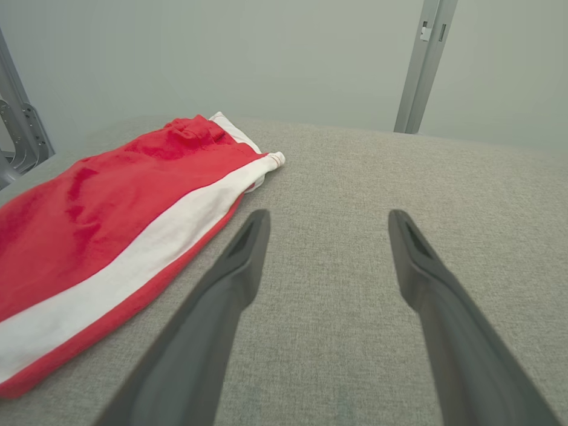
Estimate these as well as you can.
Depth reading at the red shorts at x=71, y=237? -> 20cm
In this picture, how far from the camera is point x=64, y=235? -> 20cm
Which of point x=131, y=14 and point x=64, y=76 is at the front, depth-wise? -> Point x=131, y=14
